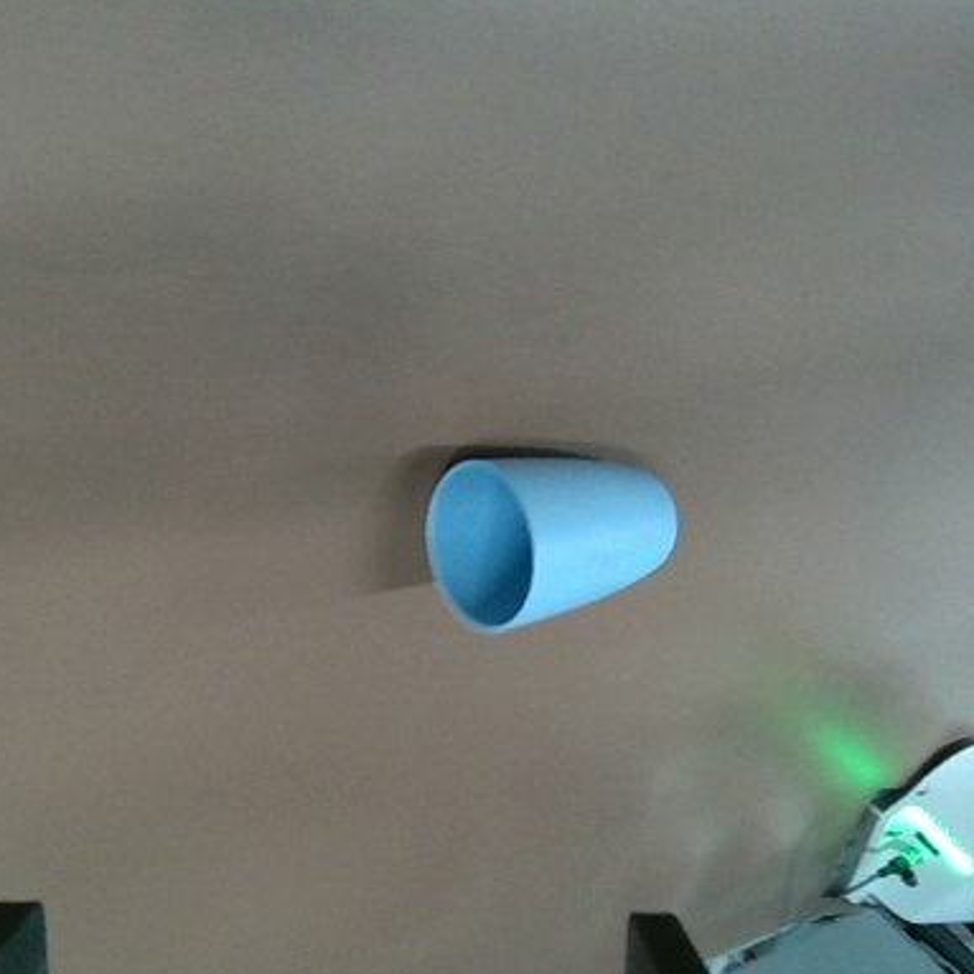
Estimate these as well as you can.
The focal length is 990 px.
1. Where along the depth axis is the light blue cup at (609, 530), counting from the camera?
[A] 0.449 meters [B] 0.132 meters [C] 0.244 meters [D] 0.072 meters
A
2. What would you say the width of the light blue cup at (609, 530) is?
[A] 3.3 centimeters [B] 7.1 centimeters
B
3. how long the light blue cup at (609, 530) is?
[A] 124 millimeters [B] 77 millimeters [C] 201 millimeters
A
